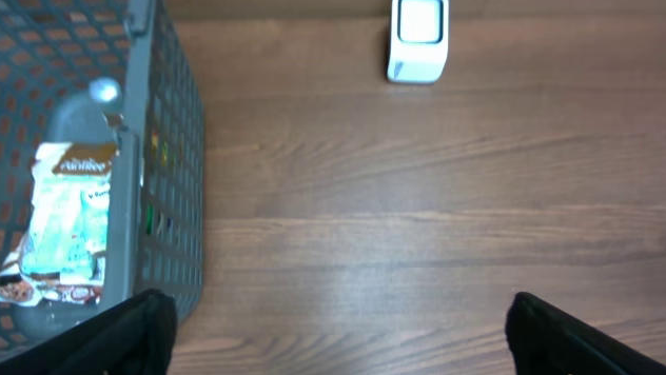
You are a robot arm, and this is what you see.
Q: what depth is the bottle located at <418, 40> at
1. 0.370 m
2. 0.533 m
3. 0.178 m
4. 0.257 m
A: 2.
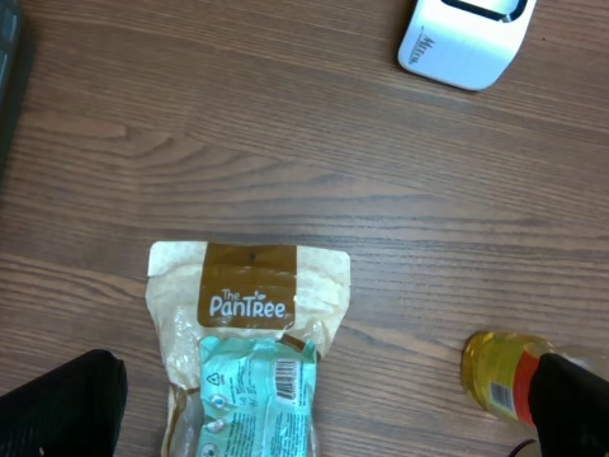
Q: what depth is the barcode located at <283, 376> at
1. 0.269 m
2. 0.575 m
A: 1.
